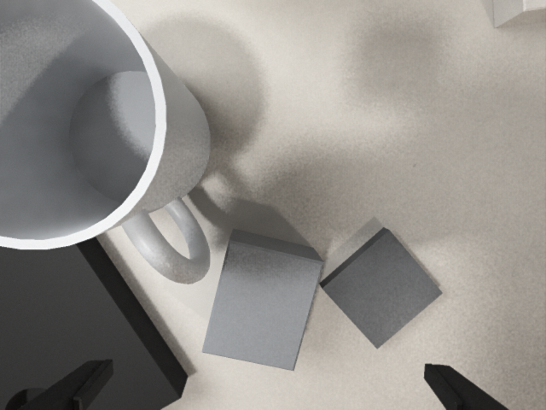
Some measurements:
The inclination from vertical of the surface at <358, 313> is 90°.
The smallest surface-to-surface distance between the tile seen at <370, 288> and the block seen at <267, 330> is 0.4 in.
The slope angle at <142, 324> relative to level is 90°.
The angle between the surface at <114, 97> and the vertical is 90°.
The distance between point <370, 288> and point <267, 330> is 2.7 in.
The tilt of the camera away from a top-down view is 7°.
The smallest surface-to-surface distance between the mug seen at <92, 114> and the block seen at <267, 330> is 0.3 in.
